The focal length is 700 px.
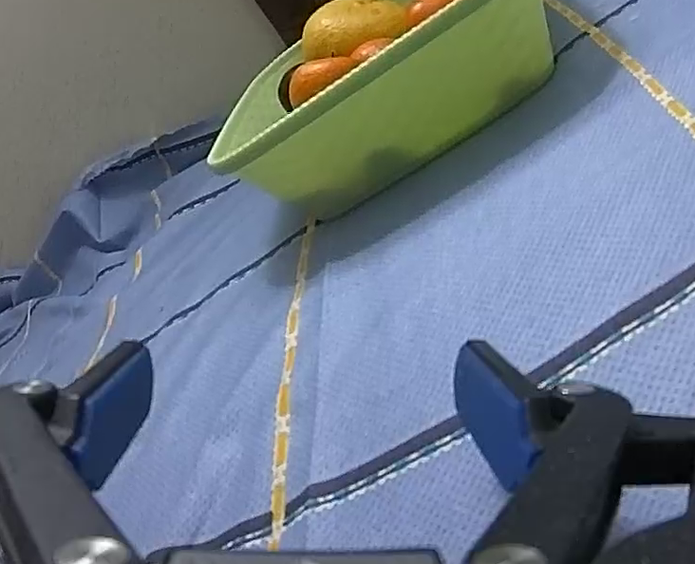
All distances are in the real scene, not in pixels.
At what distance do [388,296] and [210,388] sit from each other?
8.3cm

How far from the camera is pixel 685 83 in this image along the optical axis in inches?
8.42

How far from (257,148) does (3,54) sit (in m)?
0.401

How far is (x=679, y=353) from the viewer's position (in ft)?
0.496

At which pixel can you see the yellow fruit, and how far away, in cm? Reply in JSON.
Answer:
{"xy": [352, 23], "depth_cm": 35.8}

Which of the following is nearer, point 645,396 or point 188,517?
point 645,396

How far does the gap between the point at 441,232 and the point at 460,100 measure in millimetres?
62

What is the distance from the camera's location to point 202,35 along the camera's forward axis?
556mm

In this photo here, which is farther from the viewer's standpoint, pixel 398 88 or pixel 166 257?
pixel 166 257

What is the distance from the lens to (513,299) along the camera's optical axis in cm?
20.3

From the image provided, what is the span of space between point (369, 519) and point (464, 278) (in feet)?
0.274

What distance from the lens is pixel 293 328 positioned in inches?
10.57

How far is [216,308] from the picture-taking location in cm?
33.3

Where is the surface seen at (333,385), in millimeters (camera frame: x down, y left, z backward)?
(33, 4, -228)

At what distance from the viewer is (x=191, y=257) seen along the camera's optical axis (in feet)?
1.367

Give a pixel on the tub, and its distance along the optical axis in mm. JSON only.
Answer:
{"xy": [412, 108], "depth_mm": 278}

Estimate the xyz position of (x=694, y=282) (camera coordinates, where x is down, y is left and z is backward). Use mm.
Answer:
(2, -86, -161)

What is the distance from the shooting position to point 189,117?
593 millimetres

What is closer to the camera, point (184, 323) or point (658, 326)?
point (658, 326)
